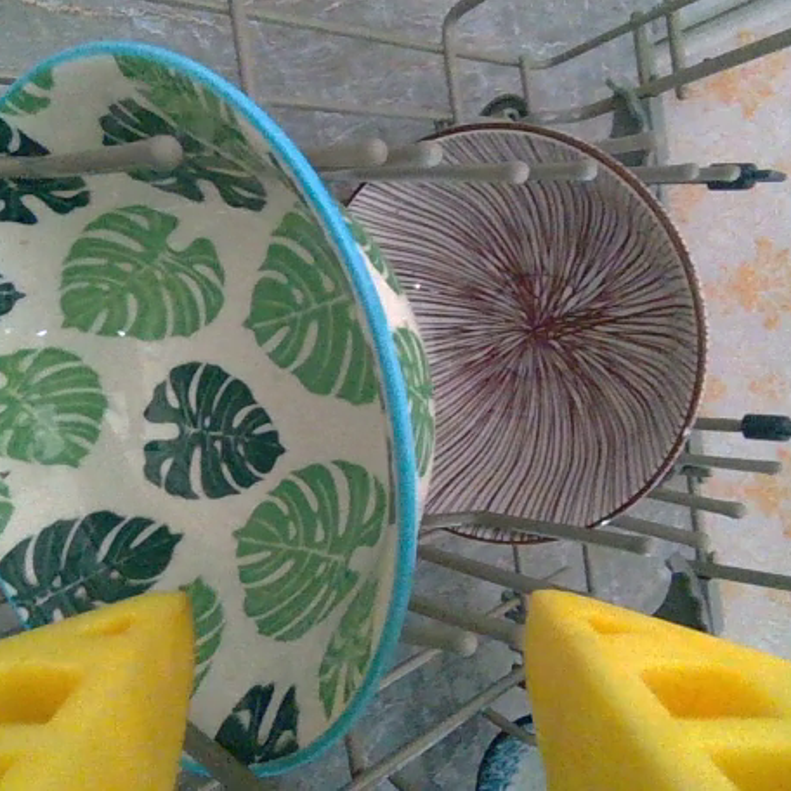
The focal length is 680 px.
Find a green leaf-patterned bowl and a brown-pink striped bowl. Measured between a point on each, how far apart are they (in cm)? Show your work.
Green leaf-patterned bowl: at (188, 392), depth ≈ 16.2 cm
Brown-pink striped bowl: at (552, 321), depth ≈ 21.3 cm
Offset across the image ≈ 10.3 cm
Depth offset = 21.3 − 16.2 = 5.1 cm
Distance = √(offset across the image² + depth offset²) = √(10.3² + 5.1²) = 11.5 cm
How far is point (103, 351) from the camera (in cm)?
16.0
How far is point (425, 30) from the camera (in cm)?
30.0
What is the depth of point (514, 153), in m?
0.17
